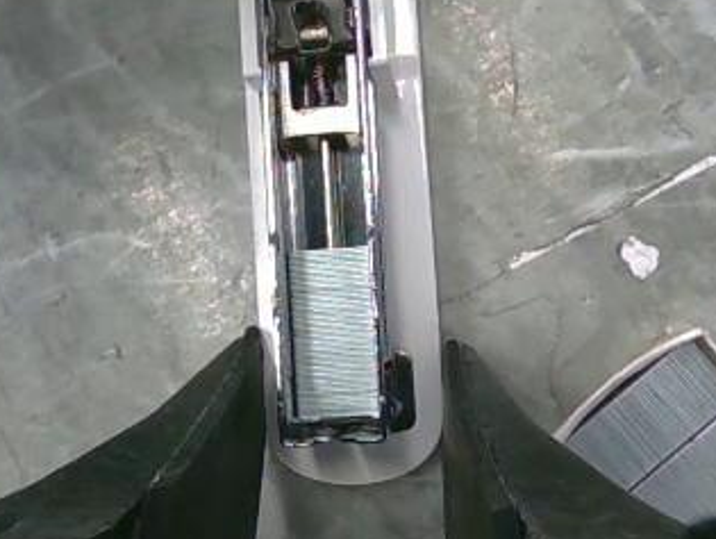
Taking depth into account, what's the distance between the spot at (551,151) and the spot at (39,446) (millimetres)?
105 mm.
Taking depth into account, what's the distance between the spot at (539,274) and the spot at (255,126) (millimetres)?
54 mm.
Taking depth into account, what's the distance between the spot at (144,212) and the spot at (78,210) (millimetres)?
13 mm.
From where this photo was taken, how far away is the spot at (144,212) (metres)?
0.162 m.
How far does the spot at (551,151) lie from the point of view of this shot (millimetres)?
151 mm.
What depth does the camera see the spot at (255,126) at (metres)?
0.153 m.
